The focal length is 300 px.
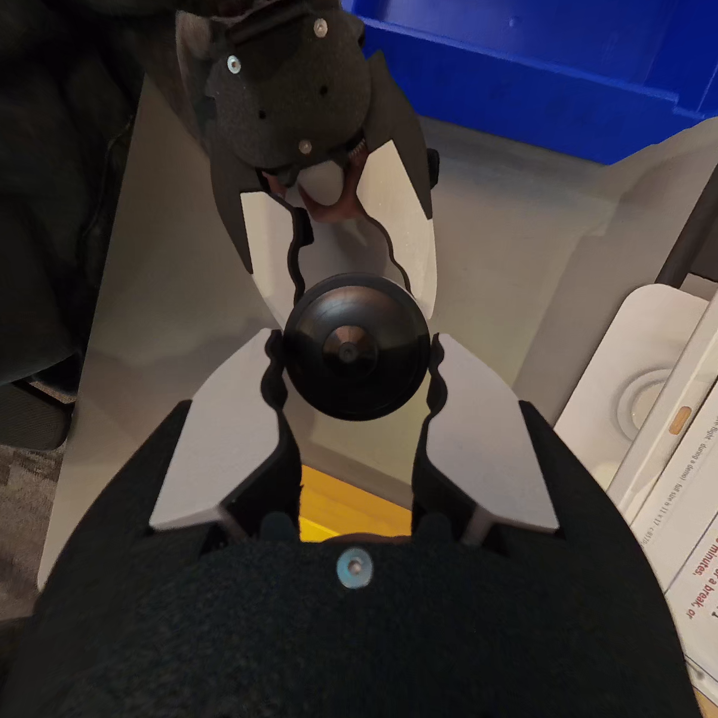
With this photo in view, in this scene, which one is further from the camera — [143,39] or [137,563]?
[143,39]

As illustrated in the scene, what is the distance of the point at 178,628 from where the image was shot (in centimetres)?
4.2

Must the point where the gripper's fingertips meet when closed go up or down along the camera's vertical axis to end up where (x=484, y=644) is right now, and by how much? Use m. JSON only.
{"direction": "down", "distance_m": 0.050}

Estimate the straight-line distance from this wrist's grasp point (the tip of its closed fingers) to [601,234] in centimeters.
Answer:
31.4

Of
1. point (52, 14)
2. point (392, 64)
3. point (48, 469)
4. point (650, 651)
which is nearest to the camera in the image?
point (650, 651)

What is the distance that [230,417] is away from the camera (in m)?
0.08

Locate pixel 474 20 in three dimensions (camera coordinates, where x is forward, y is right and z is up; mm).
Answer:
(285, 109, 321)

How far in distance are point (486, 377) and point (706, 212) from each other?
380 millimetres

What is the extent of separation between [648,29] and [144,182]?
51.9cm

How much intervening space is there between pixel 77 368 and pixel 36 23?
376mm

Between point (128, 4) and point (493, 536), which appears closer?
point (493, 536)

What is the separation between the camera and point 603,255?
305 millimetres

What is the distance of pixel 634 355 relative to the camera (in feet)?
1.02

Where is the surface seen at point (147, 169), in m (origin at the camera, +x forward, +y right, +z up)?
(0.339, -0.238, 0.214)

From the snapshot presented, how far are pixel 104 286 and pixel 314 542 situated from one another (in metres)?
0.45

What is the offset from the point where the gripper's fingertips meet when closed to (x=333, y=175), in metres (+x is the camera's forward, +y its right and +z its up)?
(0.024, -0.014, 0.092)

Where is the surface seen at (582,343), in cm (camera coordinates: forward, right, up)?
(31.9, 23.7, 1.7)

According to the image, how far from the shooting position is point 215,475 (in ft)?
0.22

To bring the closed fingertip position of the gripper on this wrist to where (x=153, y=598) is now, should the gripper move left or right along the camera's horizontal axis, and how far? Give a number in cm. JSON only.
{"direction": "left", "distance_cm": 3.1}

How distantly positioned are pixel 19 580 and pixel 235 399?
210.1cm

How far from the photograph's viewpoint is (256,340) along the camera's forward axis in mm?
115

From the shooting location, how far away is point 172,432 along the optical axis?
7.7cm

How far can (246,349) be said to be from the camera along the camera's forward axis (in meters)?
0.11

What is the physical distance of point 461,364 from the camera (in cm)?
10.5

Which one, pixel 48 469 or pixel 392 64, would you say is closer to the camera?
pixel 392 64

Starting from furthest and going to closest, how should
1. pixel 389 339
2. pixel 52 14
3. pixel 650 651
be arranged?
1. pixel 52 14
2. pixel 389 339
3. pixel 650 651

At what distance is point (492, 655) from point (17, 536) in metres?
2.03
